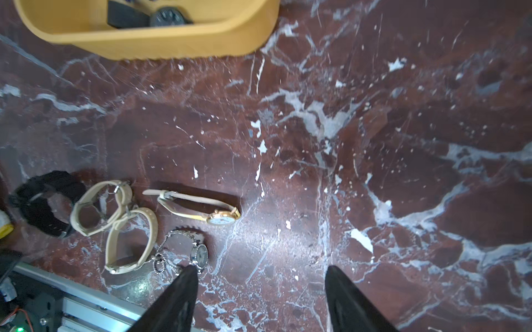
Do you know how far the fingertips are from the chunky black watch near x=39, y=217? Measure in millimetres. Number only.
321

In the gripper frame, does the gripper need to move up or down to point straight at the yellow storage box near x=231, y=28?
up

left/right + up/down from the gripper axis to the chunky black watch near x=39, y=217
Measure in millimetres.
286 left and 74 down

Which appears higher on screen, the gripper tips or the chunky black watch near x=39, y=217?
the chunky black watch near x=39, y=217

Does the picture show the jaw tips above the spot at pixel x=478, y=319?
yes

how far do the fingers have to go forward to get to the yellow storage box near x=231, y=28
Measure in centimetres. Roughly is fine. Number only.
10

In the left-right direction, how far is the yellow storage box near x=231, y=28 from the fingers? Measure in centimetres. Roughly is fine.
2 left

